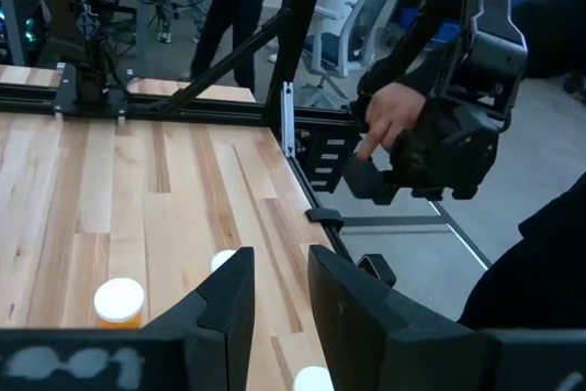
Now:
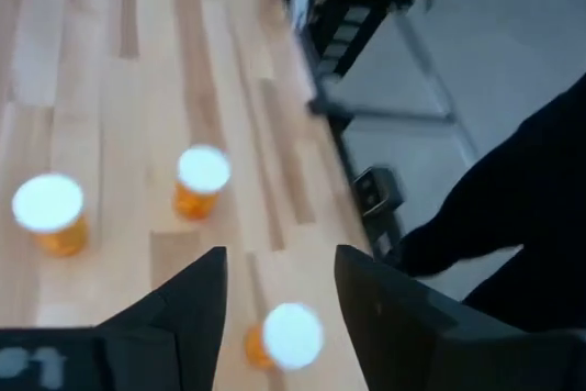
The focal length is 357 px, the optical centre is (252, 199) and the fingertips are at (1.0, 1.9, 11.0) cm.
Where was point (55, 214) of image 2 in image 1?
[123, 309]
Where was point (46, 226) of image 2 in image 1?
[117, 318]
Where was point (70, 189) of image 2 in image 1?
[135, 287]
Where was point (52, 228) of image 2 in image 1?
[121, 319]
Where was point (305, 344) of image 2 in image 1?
out of view
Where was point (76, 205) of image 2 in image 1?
[138, 301]
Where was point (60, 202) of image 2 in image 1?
[128, 298]
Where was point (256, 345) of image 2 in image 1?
out of view
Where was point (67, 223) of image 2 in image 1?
[132, 314]
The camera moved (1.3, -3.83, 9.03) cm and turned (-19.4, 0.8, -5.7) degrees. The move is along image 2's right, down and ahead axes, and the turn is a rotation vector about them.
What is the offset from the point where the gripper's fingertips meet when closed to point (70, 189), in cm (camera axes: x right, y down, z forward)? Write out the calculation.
In image 1: (135, 287)
Lens distortion: small
Without the rotation = (135, 287) rotated by (19.4, -0.8, 5.7) degrees = (130, 153)
Parallax in x = 130 - 70 = 60 px
Pixels from centre = 130 - 252 = -122 px
Depth = (focal length * move right - pixels from centre * move ahead) / parallax = (357 * 1.3 - (-122) * 9.03) / 60 = (464.1 - (-1101.66)) / 60 = 1565.76 / 60 = 26.1 cm
Right of the camera ≈ -13.5 cm
Down from the camera ≈ -0.8 cm
From the fingertips = (right, down, depth) - fingertips = (-13.5, -0.8, 26.1) - (1.0, 1.9, 11.0) = (-14.5, -2.7, 15.1) cm
Is that point where the fingertips would close? no
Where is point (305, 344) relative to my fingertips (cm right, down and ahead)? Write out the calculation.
In image 1: out of view, so can't triangulate
Depth by eye ≈ 25.9 cm
Right of the camera = (x - centre x) * depth / focal length = (305 - 252) * 25.9 / 357 = 3.8 cm
Down from the camera = (y - centre y) * depth / focal length = (344 - 199) * 25.9 / 357 = 10.5 cm
From the fingertips = (right, down, depth) - fingertips = (3.8, 10.5, 25.9) - (1.0, 1.9, 11.0) = (2.8, 8.6, 14.9) cm
Is that point where the fingertips would close? no
